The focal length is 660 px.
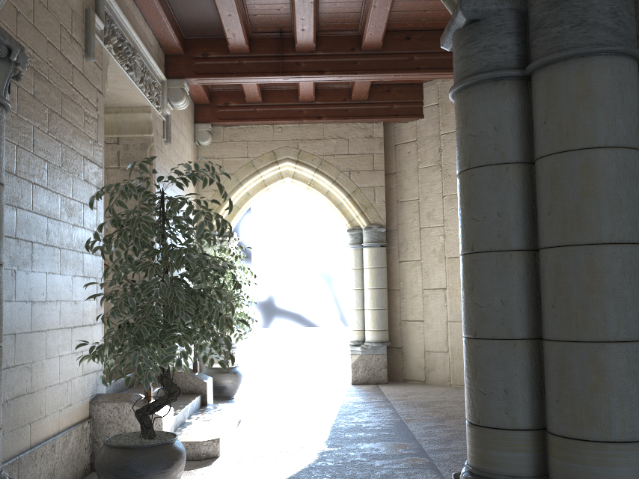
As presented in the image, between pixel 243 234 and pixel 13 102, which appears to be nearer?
pixel 13 102

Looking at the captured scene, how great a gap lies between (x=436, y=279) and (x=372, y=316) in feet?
2.67

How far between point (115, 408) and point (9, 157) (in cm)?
159

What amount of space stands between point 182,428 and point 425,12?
386 centimetres

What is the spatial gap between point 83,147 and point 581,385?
3.04 metres

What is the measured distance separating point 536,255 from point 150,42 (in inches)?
175

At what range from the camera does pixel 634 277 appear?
159cm

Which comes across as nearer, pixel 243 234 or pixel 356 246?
pixel 356 246

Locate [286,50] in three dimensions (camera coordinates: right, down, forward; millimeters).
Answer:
(-292, -1688, 5966)

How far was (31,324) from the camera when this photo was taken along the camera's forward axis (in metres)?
2.98

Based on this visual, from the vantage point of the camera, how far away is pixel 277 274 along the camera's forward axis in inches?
365

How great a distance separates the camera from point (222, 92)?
7443mm

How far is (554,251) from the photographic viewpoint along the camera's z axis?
1653 millimetres

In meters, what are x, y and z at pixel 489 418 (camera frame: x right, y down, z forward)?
(0.45, 0.47, 1.74)

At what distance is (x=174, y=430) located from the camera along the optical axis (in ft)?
13.8

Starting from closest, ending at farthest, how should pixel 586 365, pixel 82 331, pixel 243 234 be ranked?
pixel 586 365 → pixel 82 331 → pixel 243 234

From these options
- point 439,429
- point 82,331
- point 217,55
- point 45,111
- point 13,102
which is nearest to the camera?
point 13,102

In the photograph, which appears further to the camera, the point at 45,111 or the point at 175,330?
the point at 45,111

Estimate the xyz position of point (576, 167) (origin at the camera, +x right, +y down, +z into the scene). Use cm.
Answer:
(62, -17, 162)

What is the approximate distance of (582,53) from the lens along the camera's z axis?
5.34 feet

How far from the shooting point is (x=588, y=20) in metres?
1.64

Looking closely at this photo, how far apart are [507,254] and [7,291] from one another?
2071 mm

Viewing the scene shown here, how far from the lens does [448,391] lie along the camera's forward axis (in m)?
6.60
